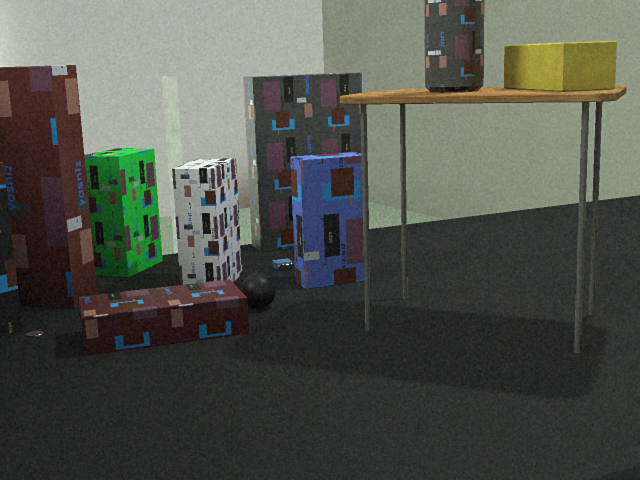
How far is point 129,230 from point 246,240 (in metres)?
3.673

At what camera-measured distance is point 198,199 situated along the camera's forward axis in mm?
1069

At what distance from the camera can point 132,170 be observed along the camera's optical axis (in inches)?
46.79

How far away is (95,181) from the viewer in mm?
1173

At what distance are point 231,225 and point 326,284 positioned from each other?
15.3 centimetres

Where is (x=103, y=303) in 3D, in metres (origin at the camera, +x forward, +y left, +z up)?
(0.913, 0.237, -0.069)

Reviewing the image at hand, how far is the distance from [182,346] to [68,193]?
270 mm

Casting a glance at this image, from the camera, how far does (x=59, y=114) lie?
1.003m

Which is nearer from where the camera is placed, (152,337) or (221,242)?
(152,337)

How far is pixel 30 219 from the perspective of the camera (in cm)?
103.5

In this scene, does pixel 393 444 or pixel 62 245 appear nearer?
pixel 393 444

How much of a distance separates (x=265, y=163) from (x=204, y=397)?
0.597m

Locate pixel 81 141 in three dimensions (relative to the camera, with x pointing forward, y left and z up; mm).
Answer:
(1050, 300, 124)

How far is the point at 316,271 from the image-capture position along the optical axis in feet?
3.608

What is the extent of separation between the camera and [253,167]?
4.289ft

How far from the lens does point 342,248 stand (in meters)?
1.107

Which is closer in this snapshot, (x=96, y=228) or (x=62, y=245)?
(x=62, y=245)
